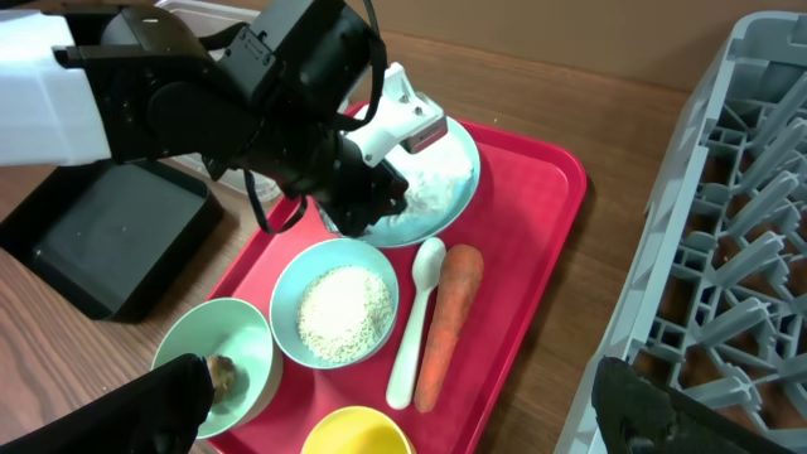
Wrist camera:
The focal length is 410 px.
<question>Which side of the frame should the pale blue-white bowl located at (337, 252) be slid toward to align with the gripper?</question>
<answer>right</answer>
<question>gripper right or left of the red tray located at (513, 222)?</question>
<answer>left</answer>
<question>Is the carrot positioned on the right or on the left of the pale blue-white bowl located at (337, 252), as seen in the image?</question>
<answer>right</answer>
<question>Can you tell me whether moving the gripper 20 centimetres forward would bring its fingertips beyond the pale blue-white bowl located at (337, 252)? True or false?</question>
<answer>false</answer>
